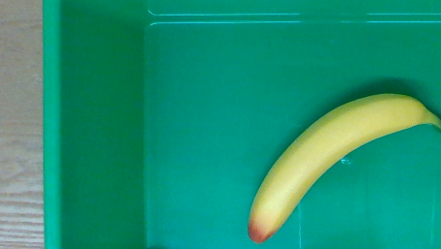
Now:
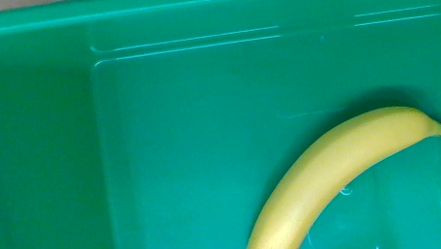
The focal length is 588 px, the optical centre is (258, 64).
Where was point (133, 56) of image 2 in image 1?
[182, 23]
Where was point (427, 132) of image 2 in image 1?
[422, 119]
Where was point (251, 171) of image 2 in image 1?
[267, 133]
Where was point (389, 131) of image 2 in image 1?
[389, 113]
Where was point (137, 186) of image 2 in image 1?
[169, 133]
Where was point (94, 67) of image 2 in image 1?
[148, 27]
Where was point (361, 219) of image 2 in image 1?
[354, 187]
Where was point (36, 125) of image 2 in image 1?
[100, 64]
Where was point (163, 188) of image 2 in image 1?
[191, 138]
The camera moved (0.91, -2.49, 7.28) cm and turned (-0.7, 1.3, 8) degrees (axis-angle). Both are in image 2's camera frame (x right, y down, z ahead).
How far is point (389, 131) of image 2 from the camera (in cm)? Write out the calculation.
Same point in image 1: (389, 113)
Lens distortion: small
Corrected for the turn = (389, 113) rotated by (0.7, -1.3, -8) degrees = (380, 88)
Shift in y = 88 − 131 = -43 px
Pixels from centre = 88 − 64 = 24 px
Depth = (focal length × move down − pixels from centre × move ahead) ÷ shift = (588 × (-2.49) − 24 × 7.28) ÷ (-43) = (-1464.12 − 174.72) ÷ (-43) = -1638.84 ÷ (-43) = 38.1 cm
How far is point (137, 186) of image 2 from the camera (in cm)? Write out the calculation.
Same point in image 1: (169, 133)
Lens distortion: small
Corrected for the turn = (169, 133) rotated by (0.7, -1.3, -8) degrees = (165, 139)
Shift in y = 139 − 186 = -47 px
Pixels from centre = 139 − 64 = 75 px
Depth = (focal length × move down − pixels from centre × move ahead) ÷ shift = (588 × (-2.49) − 75 × 7.28) ÷ (-47) = (-1464.12 − 546) ÷ (-47) = -2010.12 ÷ (-47) = 42.8 cm
